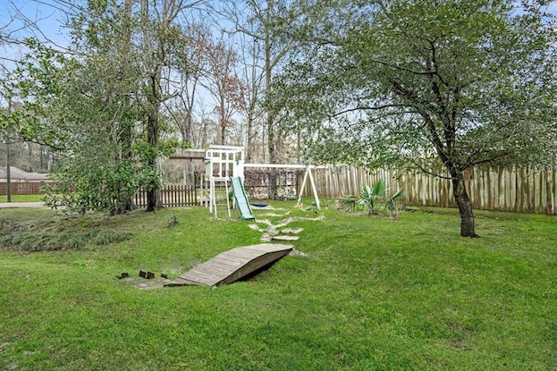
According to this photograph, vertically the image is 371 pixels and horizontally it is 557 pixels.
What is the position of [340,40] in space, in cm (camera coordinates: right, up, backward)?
(99, 233, -525)

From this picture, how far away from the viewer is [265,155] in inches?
799

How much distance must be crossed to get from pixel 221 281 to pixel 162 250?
8.97 ft

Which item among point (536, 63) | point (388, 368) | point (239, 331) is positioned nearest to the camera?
point (388, 368)

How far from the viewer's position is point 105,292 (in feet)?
12.4

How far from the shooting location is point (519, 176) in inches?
304

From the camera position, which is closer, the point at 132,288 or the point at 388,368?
the point at 388,368

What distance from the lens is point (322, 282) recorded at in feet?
15.0

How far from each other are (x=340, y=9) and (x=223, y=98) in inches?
550

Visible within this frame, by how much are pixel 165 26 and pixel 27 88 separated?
161 inches

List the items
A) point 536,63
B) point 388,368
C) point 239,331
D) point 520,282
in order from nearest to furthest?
point 388,368, point 239,331, point 520,282, point 536,63

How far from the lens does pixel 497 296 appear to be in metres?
3.72

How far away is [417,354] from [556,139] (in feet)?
10.8

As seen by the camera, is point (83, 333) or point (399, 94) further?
point (399, 94)

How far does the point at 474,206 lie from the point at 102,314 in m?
8.84

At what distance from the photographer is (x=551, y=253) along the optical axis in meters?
4.73

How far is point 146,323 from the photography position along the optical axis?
305 cm

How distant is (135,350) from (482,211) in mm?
8643

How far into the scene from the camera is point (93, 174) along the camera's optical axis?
25.0 ft

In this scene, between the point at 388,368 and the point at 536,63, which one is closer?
the point at 388,368

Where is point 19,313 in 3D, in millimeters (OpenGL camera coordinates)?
(-2554, -1259, -3236)

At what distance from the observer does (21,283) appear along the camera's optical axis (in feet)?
13.1

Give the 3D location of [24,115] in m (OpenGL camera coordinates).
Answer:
(-6.41, 1.76, -8.28)
